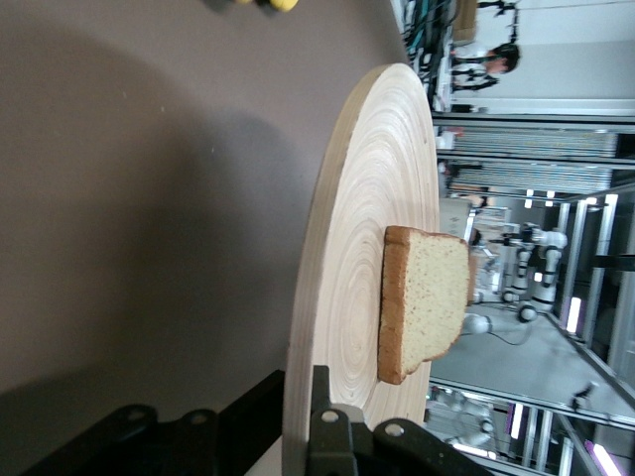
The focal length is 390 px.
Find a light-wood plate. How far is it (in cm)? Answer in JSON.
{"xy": [378, 174], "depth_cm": 20.7}
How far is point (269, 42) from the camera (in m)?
0.29
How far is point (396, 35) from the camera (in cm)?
72.8
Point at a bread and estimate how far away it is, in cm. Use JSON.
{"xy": [427, 268], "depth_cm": 22.4}
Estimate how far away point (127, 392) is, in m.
0.20
